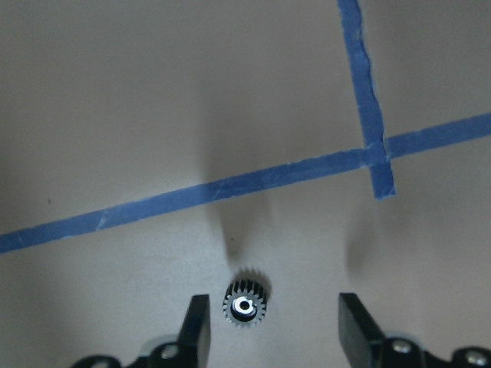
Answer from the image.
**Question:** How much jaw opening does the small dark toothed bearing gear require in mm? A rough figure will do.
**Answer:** 22 millimetres

